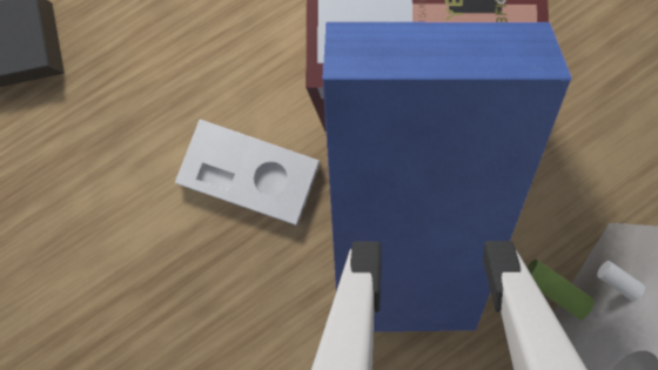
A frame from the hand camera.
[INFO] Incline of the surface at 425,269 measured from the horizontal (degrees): 55
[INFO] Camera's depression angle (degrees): 87
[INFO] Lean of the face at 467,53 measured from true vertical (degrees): 55
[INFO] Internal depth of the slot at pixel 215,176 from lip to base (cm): 0.6
